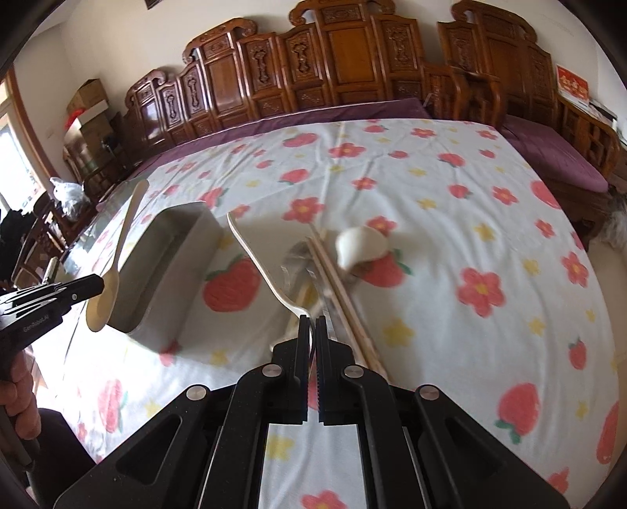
(1) Compare the spot at pixel (269,167) with the spot at pixel (131,273): which one is closer to the camera?
Solution: The nearer to the camera, of the spot at pixel (269,167) and the spot at pixel (131,273), is the spot at pixel (131,273).
(2) Which object lies further away from the lens, the spot at pixel (256,240) or the spot at pixel (336,148)?
Solution: Between the spot at pixel (256,240) and the spot at pixel (336,148), the object deeper in the scene is the spot at pixel (336,148).
(3) What's the depth to the spot at pixel (140,303)?
Solution: The distance from the camera to the spot at pixel (140,303) is 0.287 meters.
(4) Which of these two is further from the camera: the spot at pixel (202,273), the spot at pixel (167,156)?
Solution: Between the spot at pixel (202,273) and the spot at pixel (167,156), the greater distance from the camera belongs to the spot at pixel (167,156).
(5) Estimate the true distance between the spot at pixel (256,240) and the spot at pixel (167,156).
Solution: In the real scene, the spot at pixel (256,240) and the spot at pixel (167,156) are separated by 1.382 meters, point to point.
